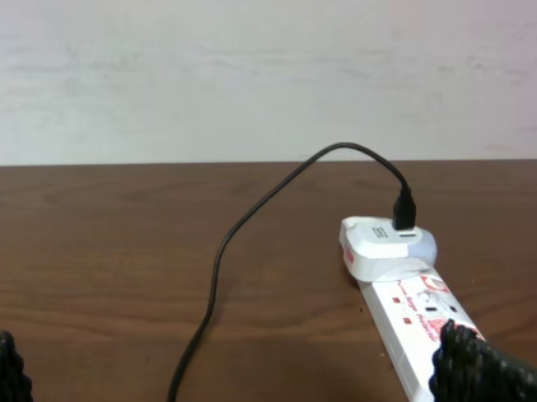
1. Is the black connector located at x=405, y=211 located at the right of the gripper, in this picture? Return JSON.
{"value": true}
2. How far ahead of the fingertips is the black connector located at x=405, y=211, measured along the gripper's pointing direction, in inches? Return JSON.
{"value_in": 9.4}
